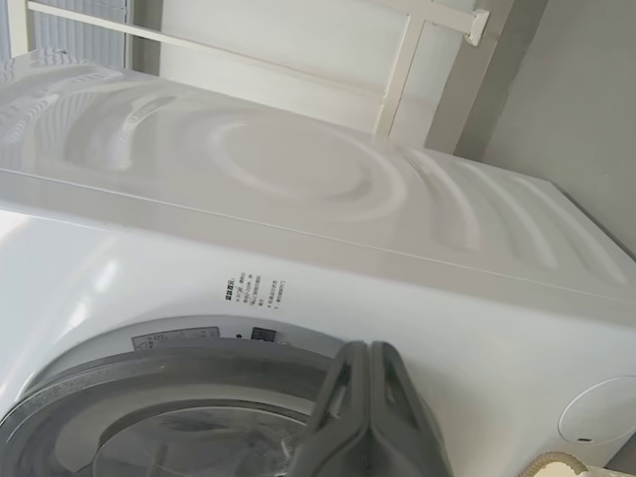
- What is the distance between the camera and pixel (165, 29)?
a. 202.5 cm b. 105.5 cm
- b
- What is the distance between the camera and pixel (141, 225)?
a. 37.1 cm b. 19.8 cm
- a
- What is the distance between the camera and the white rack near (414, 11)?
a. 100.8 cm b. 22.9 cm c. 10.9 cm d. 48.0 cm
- a
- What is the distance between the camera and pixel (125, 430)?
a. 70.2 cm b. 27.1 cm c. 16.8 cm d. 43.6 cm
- d
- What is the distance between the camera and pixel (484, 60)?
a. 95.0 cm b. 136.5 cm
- a
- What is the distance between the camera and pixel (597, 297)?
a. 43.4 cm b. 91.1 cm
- a
